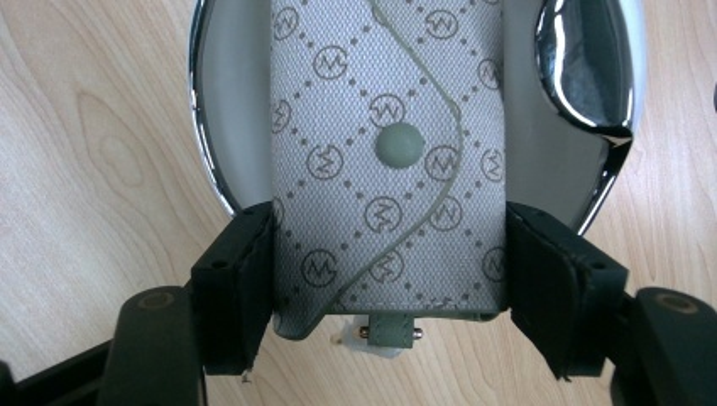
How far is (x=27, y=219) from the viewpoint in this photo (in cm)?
16.0

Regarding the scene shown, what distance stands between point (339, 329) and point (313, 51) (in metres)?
0.169

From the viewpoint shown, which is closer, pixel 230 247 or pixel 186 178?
pixel 230 247

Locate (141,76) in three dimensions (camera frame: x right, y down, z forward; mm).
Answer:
(-95, -55, 161)

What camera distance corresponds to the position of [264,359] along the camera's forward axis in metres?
0.204

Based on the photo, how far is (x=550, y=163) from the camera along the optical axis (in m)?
0.112

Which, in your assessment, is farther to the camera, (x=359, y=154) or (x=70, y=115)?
(x=70, y=115)

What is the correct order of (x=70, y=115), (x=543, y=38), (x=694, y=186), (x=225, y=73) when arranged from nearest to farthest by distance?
(x=543, y=38) → (x=225, y=73) → (x=70, y=115) → (x=694, y=186)

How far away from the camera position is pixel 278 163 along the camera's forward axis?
8.5 centimetres

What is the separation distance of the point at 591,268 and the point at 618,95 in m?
0.047

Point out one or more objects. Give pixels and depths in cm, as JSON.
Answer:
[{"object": "small grey monogrammed pouch", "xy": [384, 159], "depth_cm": 8.3}]

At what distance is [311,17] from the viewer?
0.084 metres

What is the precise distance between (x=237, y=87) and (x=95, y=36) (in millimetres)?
88

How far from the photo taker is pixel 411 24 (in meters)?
0.083

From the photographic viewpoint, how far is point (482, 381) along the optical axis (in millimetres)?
253

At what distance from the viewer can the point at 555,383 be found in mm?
273

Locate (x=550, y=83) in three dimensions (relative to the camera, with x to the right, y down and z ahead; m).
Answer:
(0.044, -0.027, 0.084)

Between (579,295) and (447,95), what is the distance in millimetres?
49
